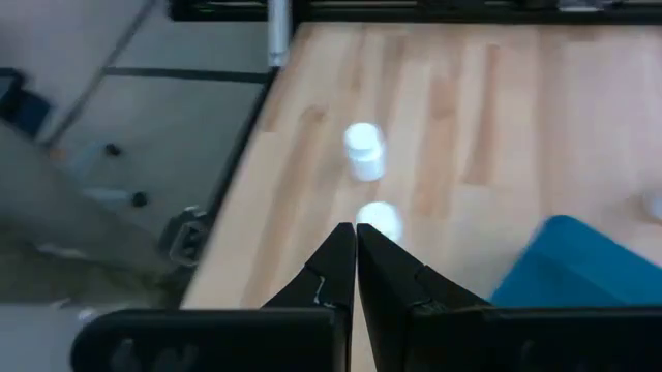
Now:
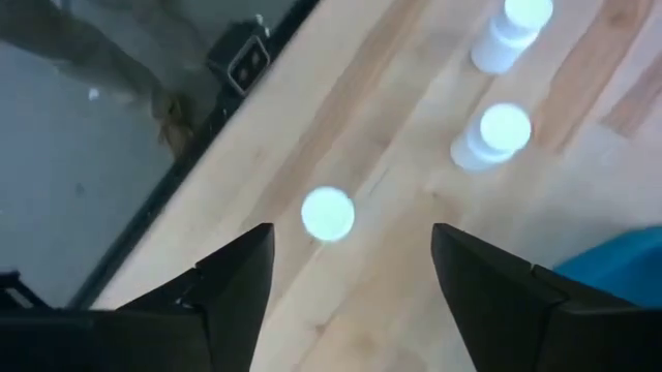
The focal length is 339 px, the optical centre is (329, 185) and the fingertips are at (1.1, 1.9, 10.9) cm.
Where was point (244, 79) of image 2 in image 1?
[191, 252]
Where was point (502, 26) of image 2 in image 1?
[352, 152]
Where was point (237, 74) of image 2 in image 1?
[183, 252]
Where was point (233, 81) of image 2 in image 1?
[180, 259]
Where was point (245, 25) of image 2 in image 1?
[179, 217]
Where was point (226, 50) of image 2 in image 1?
[169, 238]
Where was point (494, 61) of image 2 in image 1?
[367, 173]
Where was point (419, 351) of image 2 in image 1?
out of view
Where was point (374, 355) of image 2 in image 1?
out of view
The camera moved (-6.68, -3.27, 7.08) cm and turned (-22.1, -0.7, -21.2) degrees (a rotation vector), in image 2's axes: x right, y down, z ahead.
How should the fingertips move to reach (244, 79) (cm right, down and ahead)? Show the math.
Match in image 1: (191, 252)
Lens distortion: small
Without the rotation = (191, 252) rotated by (22.1, 0.7, 21.2) degrees = (201, 67)
Shift in x = 201 - 244 = -43 px
Pixels from centre = 201 - 329 = -128 px
Depth = (focal length × move right - pixels from centre × move ahead) / shift = (339 × (-6.68) - (-128) × 7.08) / (-43) = (-2264.52 - (-906.24)) / (-43) = -1358.28 / (-43) = 31.6 cm
Right of the camera ≈ -8.0 cm
Down from the camera ≈ -10.1 cm
From the fingertips = (right, down, depth) - fingertips = (-8.0, -10.1, 31.6) - (1.1, 1.9, 10.9) = (-9.1, -12.0, 20.7) cm
Would the fingertips close on that exact spot? no
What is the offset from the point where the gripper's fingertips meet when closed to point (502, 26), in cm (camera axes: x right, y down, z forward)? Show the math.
Match in image 1: (352, 152)
Lens distortion: small
Without the rotation = (352, 152) rotated by (22.1, 0.7, 21.2) degrees = (397, 24)
Shift in x = 397 - 502 = -105 px
Pixels from centre = 397 - 329 = 68 px
Depth = (focal length × move right - pixels from centre × move ahead) / shift = (339 × (-6.68) - 68 × 7.08) / (-105) = (-2264.52 - 481.44) / (-105) = -2745.96 / (-105) = 26.2 cm
Right of the camera ≈ 13.6 cm
Down from the camera ≈ -12.5 cm
From the fingertips = (right, down, depth) - fingertips = (13.6, -12.5, 26.2) - (1.1, 1.9, 10.9) = (12.5, -14.4, 15.3) cm
Would the fingertips close on that exact spot? no
